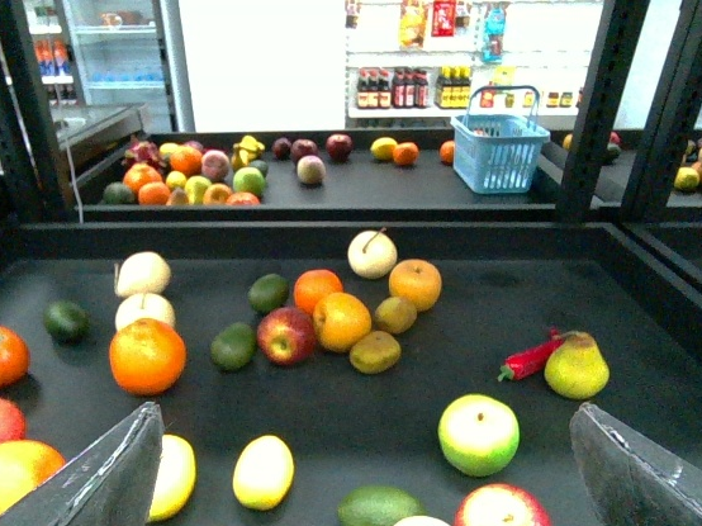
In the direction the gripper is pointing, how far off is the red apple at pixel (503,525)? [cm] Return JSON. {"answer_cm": 20.1}
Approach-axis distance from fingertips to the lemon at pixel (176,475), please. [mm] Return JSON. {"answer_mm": 271}
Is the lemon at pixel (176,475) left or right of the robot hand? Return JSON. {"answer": "left"}
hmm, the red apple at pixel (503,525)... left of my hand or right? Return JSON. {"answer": "right"}
